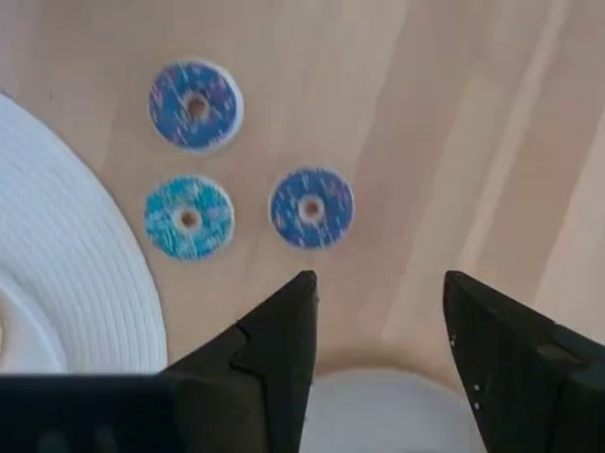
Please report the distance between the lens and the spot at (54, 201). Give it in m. Approx. 0.236 m.
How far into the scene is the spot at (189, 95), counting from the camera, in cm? Approx. 22.2 cm.
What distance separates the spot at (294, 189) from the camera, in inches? Approx. 9.2 in.
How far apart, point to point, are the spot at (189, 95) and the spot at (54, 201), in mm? Approx. 97 mm.
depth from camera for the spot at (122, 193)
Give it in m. Approx. 0.241 m.
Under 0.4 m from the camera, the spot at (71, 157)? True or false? True.
